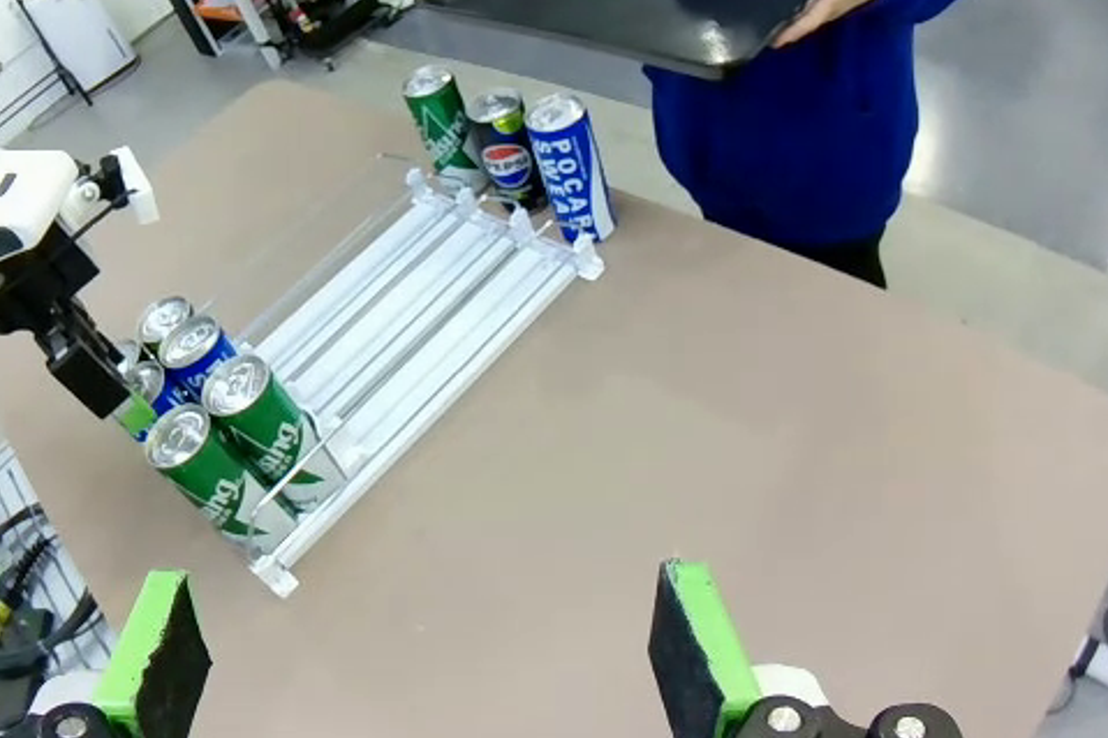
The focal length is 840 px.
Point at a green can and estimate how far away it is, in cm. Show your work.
Pixel: (246, 401)
Endpoints: (246, 454), (302, 409)
Size in the image = sqrt((302 - 246)^2 + (454 - 409)^2) = 72 px
Actual size: about 5.0 cm
Depth = focal length * actual size / size in the image = 840 * 5.0 / 72 = 58.3 cm
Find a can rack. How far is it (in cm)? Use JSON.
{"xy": [394, 322], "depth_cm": 74.3}
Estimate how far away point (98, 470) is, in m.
0.758
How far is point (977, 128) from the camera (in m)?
1.866
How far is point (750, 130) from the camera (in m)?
0.814
